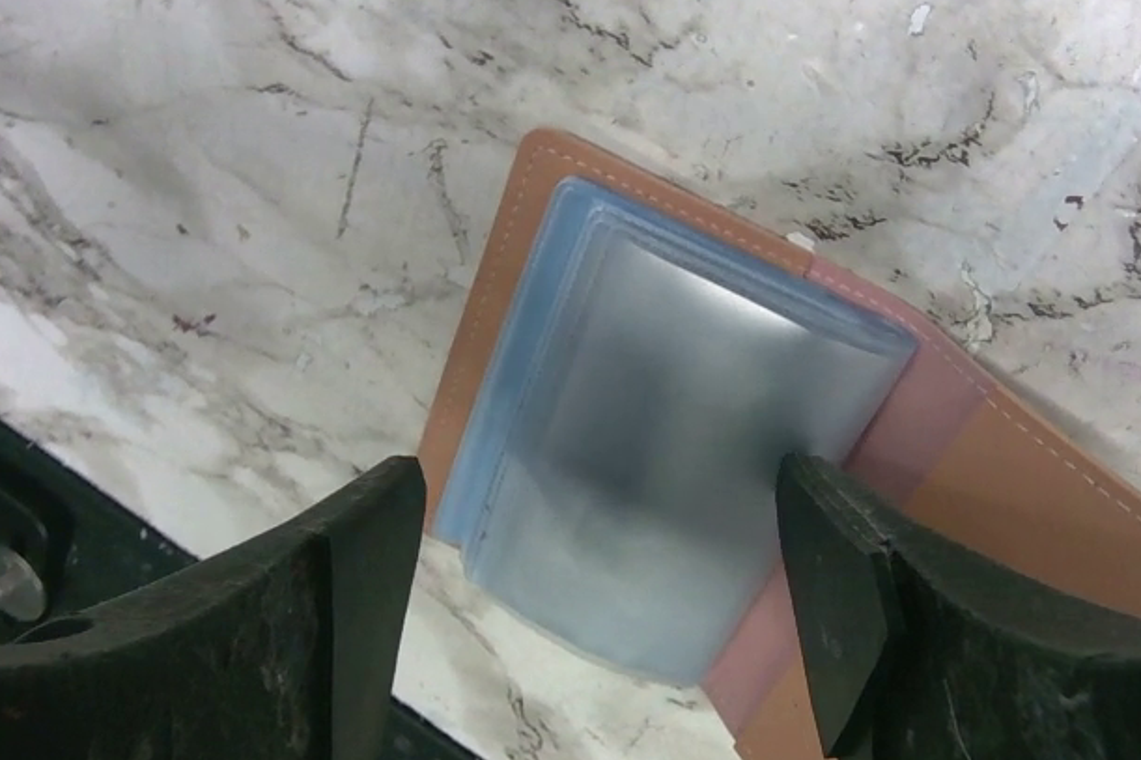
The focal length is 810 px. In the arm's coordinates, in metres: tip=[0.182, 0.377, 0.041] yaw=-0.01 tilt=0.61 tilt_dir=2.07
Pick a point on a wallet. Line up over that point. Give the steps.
Wallet: pixel (675, 350)
Going straight down, the gripper lands at: (623, 446)
Error right in the image ≈ 0.011 m
Error up in the image ≈ 0.021 m
Image right, in the arm's axes = (cos(yaw), sin(yaw)) = (cos(-0.01), sin(-0.01)) = (1.000, -0.010)
Image up, in the arm's axes = (-sin(yaw), cos(yaw)) = (0.010, 1.000)
Move = error right * image right + error up * image up = 0.011 * (1.000, -0.010) + 0.021 * (0.010, 1.000) = (0.011, 0.021) m
New position = tip + move = (0.182, 0.377) + (0.011, 0.021) = (0.193, 0.398) m
Distance to move = sqrt(0.011^2 + 0.021^2) = 0.024 m
Lined up already (within 0.02 m)? 0.024 >= 0.02, so no
